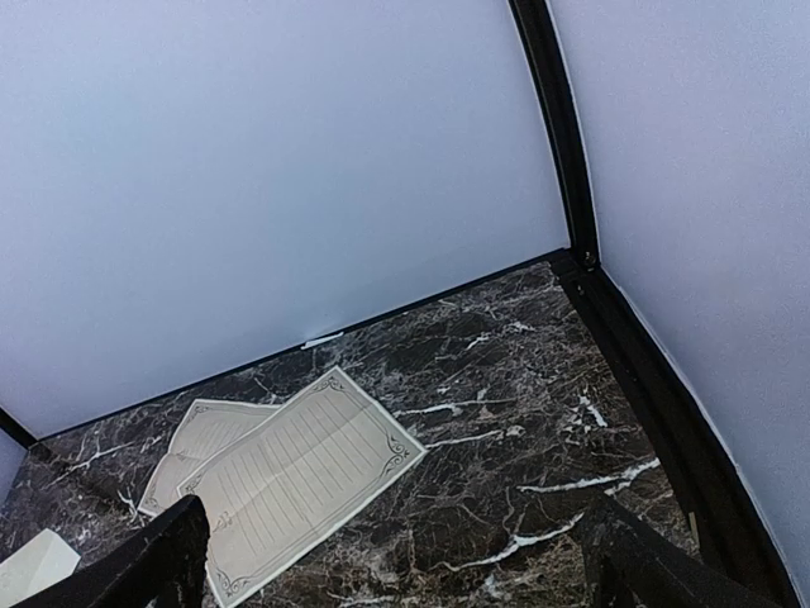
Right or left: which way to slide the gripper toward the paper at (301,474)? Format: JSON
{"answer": "left"}
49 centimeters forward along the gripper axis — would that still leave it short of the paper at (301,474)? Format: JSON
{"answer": false}
